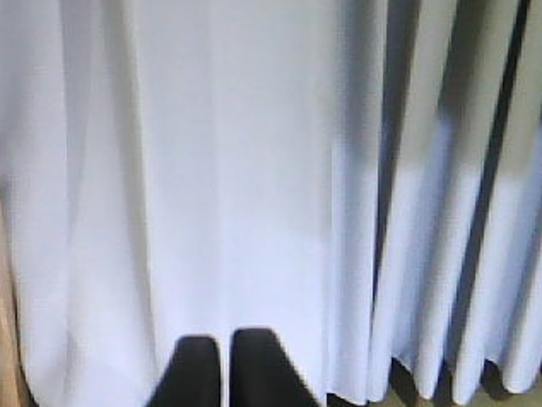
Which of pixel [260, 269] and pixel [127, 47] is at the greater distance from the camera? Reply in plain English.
Pixel [260, 269].

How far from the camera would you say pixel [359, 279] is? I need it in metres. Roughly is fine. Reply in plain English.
Close to 1.27 m.

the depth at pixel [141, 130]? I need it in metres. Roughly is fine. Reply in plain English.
0.94 m or so.

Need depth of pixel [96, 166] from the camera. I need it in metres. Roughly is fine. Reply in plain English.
Approximately 1.01 m.

